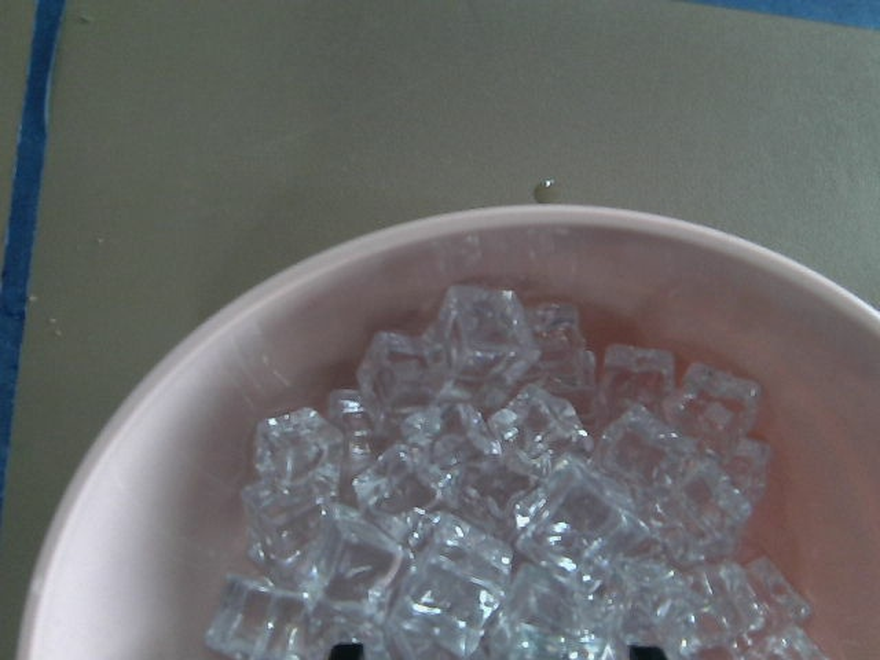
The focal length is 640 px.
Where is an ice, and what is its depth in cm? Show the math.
Pixel: (257, 619)
Edge pixels: (218, 610), (301, 638)
Span in pixels = √((301 − 218)² + (638 − 610)²) = 88 px
True span ≈ 2.5 cm
Depth = focal length × true span / span in pixels = 640 × 2.5 / 88 = 18.2 cm
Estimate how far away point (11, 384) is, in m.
0.218
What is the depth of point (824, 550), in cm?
16.9
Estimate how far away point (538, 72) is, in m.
0.207
